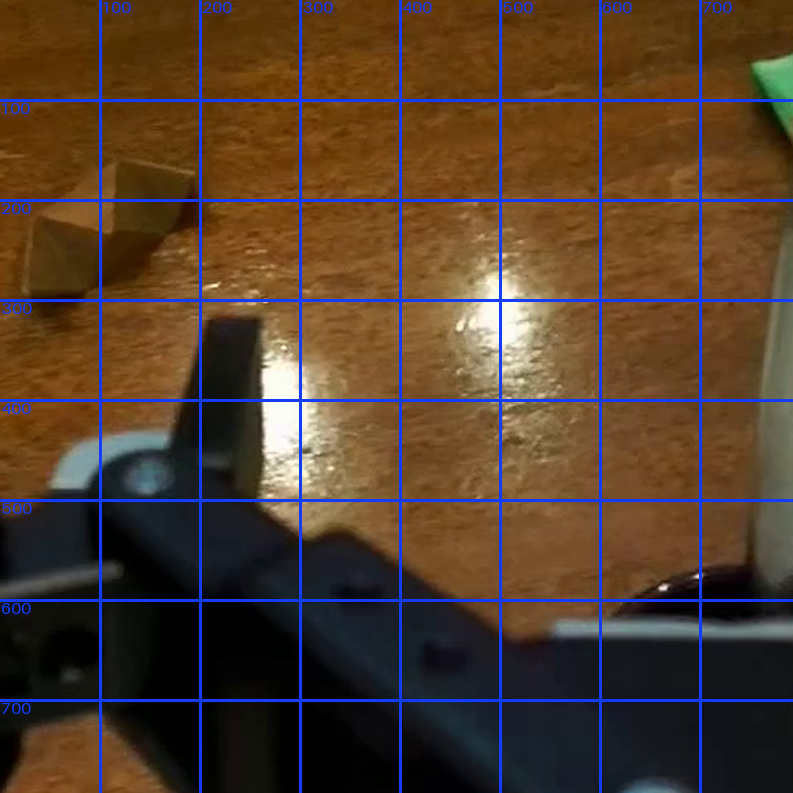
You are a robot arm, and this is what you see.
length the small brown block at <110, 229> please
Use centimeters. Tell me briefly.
Estimated 5.9 centimeters.
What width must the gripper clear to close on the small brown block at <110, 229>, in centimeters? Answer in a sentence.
My estimate is 2.9 centimeters.
